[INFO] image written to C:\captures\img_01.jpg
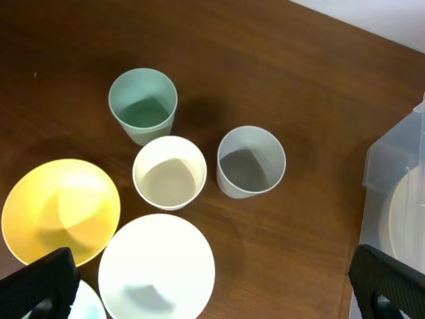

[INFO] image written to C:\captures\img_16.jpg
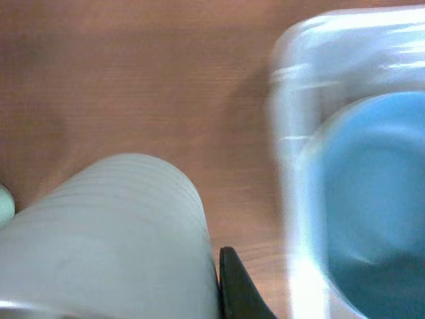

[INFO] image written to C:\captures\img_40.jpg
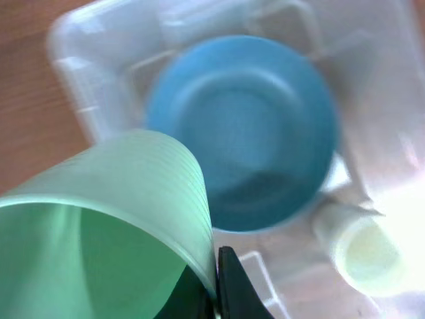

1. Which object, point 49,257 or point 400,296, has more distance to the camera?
I'd go with point 400,296.
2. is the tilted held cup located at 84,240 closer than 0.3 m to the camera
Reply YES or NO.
YES
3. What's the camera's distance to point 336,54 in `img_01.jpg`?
The depth is 0.489 m.
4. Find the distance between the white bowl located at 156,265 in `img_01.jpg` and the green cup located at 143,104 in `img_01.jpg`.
Best guess: 0.207 m.
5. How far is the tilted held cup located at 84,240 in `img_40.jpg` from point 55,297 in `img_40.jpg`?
Roughly 0.028 m.
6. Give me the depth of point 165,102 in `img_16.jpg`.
About 0.299 m from the camera.
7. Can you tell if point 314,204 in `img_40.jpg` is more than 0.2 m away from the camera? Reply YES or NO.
YES
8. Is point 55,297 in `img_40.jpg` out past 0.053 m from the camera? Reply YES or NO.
YES
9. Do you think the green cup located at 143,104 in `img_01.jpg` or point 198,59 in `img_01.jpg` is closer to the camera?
The green cup located at 143,104 in `img_01.jpg` is closest.
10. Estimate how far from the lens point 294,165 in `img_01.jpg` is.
It's roughly 0.410 m from the lens.
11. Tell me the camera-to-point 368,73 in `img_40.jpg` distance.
Roughly 0.368 m from the viewpoint.
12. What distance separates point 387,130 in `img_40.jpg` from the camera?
0.374 m, roughly.
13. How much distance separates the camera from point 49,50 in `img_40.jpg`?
I'd estimate 0.364 m.
